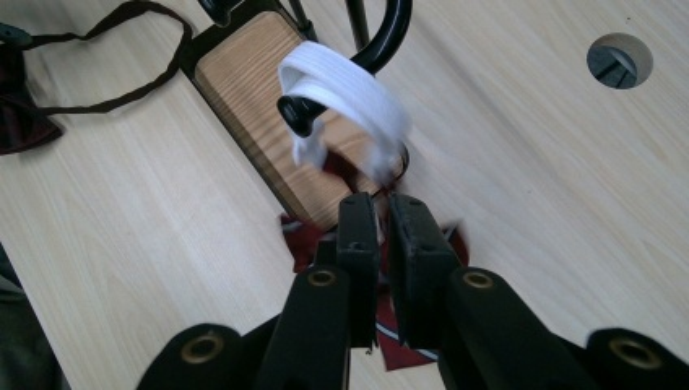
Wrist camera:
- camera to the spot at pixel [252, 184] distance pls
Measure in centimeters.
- Relative to the camera, the spot at pixel [252, 184] sits at a depth of 29.8 centimeters.
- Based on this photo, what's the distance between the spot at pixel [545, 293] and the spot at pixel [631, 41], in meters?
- From the spot at pixel [545, 293] to the spot at pixel [631, 41] it is 0.218 meters.
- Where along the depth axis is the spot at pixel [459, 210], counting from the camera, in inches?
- Measured from the camera, the spot at pixel [459, 210] is 10.9 inches away.
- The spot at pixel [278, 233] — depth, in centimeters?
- Looking through the camera, the spot at pixel [278, 233] is about 28.9 centimeters away.
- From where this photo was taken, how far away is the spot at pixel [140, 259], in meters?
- The depth of the spot at pixel [140, 259] is 0.296 meters.
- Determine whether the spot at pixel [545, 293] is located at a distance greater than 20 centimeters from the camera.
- Yes
